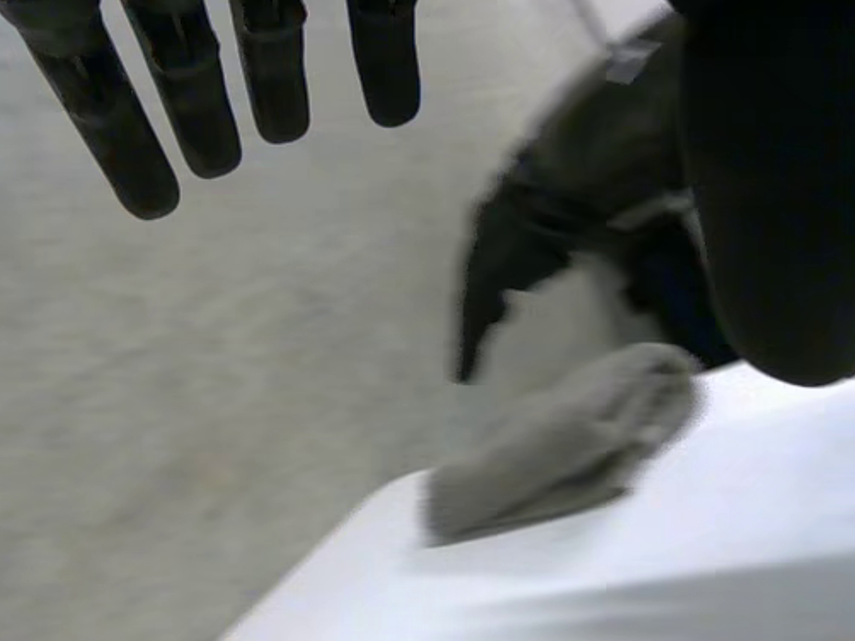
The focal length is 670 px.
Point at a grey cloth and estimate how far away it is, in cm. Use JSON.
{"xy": [568, 452], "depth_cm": 47.0}
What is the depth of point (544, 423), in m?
0.490
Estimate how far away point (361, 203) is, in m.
1.099
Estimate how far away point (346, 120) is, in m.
1.157
